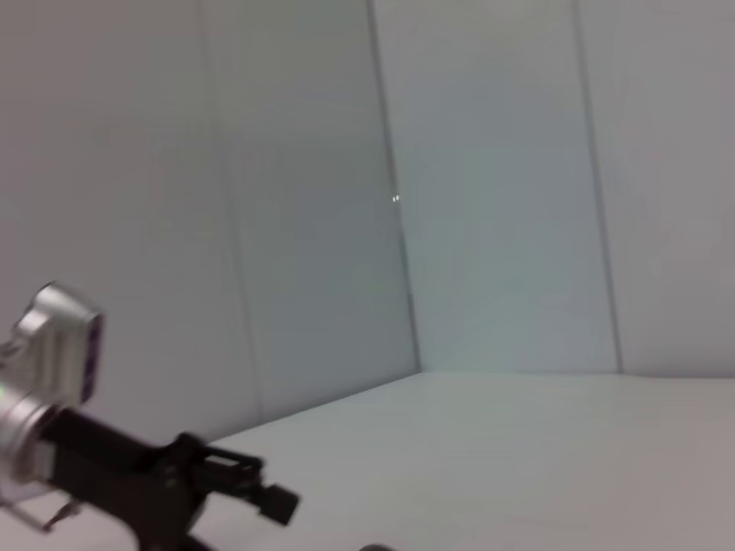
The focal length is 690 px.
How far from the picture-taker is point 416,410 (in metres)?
1.063

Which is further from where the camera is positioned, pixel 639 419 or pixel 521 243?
pixel 521 243

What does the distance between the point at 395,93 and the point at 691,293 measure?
0.646m

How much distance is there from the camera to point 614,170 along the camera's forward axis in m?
1.069

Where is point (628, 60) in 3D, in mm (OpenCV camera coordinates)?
(376, -321, 1037)

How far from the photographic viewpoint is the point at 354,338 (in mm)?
1252

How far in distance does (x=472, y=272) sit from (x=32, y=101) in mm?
743

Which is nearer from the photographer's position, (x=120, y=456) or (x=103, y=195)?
(x=120, y=456)

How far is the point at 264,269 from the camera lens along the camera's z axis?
1117mm

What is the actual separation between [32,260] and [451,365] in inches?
29.44

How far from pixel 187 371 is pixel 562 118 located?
27.44 inches

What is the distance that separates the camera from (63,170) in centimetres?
89.0

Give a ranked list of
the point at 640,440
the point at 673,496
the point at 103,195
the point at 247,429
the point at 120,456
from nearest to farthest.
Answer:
the point at 120,456 < the point at 673,496 < the point at 640,440 < the point at 103,195 < the point at 247,429

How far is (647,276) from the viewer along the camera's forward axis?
3.451ft

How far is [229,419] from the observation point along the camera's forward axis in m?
1.044

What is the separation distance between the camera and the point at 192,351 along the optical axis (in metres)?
1.005

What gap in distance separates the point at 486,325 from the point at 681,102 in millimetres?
480

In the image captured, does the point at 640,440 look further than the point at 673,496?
Yes

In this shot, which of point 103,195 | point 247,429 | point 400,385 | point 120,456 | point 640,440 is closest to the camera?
point 120,456

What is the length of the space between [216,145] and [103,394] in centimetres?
40.4

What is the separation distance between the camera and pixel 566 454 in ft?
2.453

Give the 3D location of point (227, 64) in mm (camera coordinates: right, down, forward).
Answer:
(-230, -334, 1097)

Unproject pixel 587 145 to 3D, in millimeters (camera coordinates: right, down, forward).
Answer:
(333, -207, 1094)
